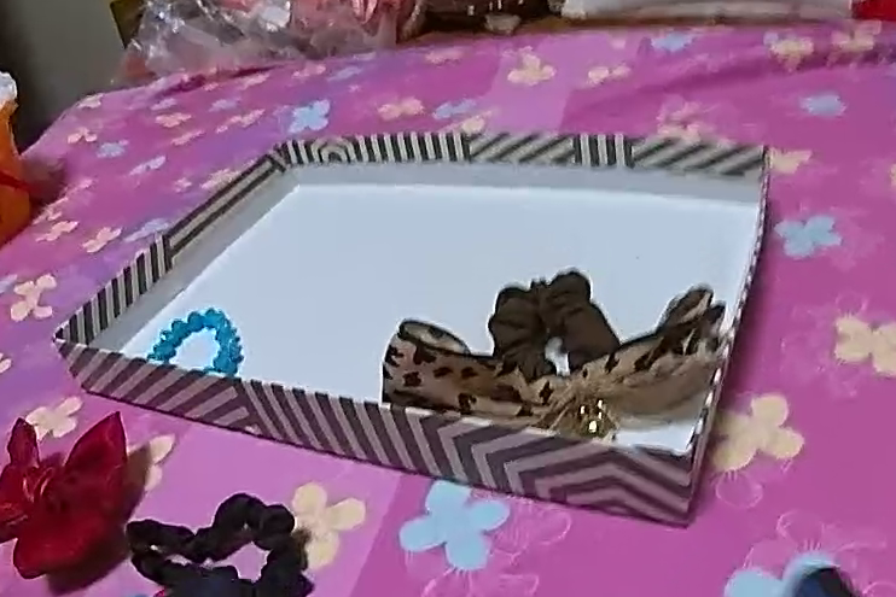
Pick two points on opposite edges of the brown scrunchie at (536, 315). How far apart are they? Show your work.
Physical span ≈ 4.6 cm
Edge pixels: (492, 340), (601, 312)
Span in the image = √((601 - 492)² + (340 - 312)²) = 113 px
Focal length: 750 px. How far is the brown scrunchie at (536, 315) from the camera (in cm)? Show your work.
Distance from the camera = focal length · physical span / span in the image = 750 · 4.6 / 113 = 30.5 cm
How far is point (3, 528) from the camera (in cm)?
28.4
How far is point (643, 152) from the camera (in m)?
0.396
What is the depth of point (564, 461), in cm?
23.8
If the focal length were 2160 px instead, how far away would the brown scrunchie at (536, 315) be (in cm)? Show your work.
Distance from the camera = focal length · physical span / span in the image = 2160 · 4.6 / 113 = 87.9 cm
